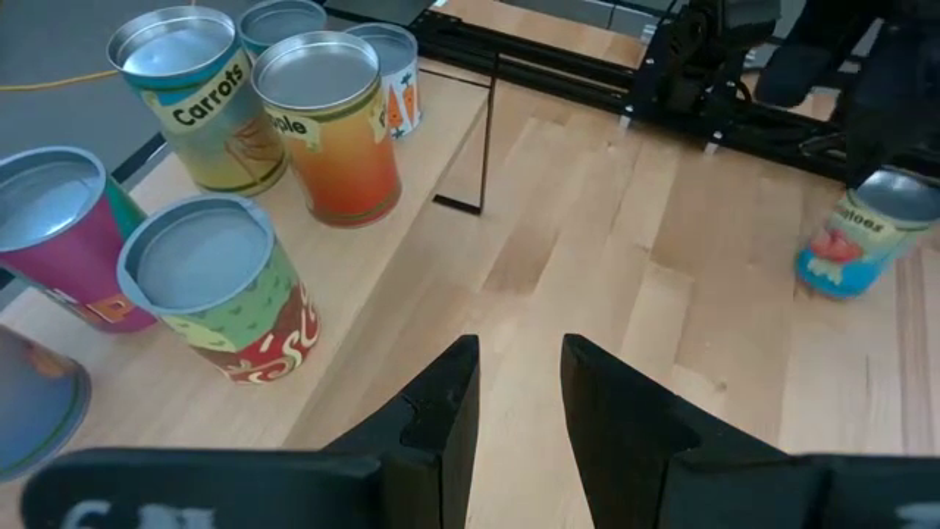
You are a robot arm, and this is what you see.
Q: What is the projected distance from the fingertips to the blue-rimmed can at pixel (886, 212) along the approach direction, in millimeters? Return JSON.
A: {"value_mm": 290}
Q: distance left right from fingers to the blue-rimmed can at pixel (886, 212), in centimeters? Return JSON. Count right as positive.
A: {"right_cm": 33.2}
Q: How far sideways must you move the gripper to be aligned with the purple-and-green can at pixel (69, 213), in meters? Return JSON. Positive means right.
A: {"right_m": -0.201}
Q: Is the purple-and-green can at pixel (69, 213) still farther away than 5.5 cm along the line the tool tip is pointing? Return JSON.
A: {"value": true}
